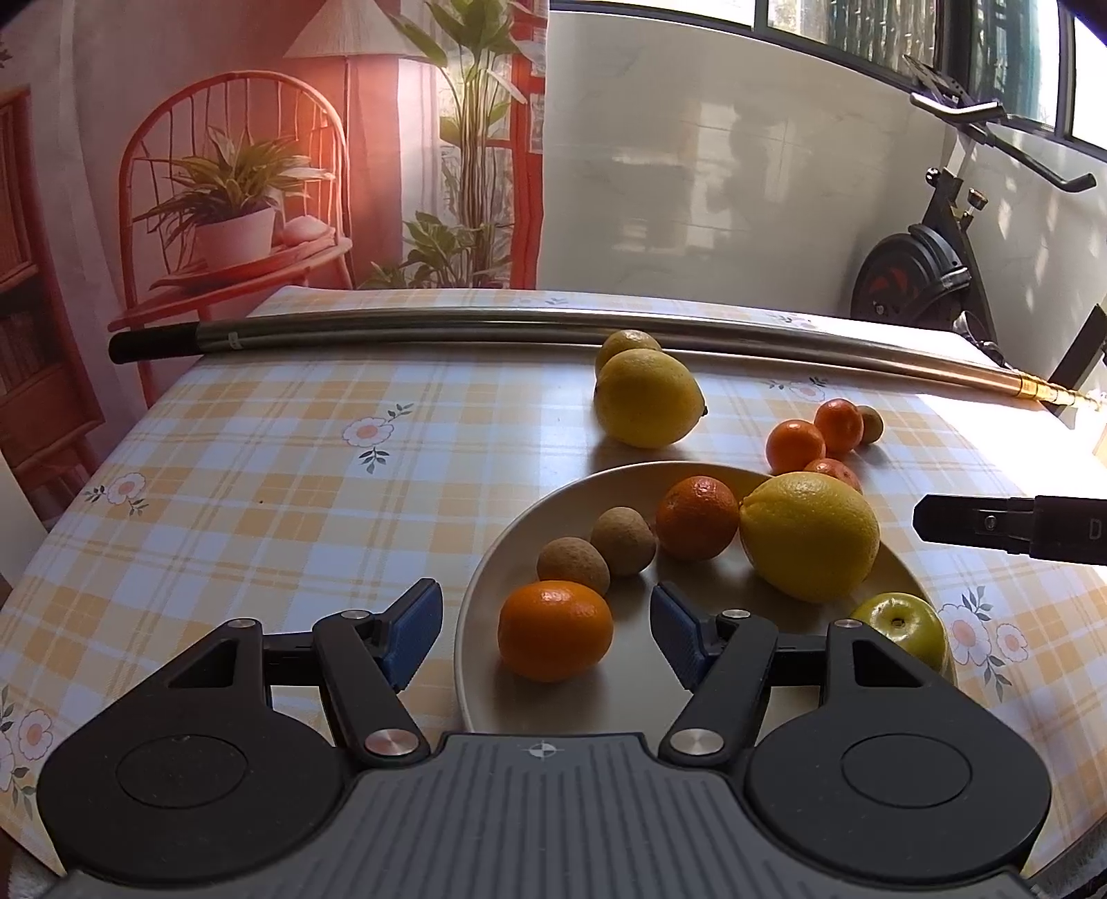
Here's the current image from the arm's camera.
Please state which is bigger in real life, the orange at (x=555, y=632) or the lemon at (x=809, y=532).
The lemon

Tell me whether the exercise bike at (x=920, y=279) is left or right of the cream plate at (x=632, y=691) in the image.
Right

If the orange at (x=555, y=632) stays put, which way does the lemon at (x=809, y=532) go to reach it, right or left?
Left

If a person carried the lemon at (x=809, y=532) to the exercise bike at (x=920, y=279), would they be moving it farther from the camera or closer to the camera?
Farther

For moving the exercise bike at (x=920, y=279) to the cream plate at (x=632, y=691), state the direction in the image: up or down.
Down

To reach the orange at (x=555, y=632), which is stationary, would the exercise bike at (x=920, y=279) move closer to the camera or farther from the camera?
Closer

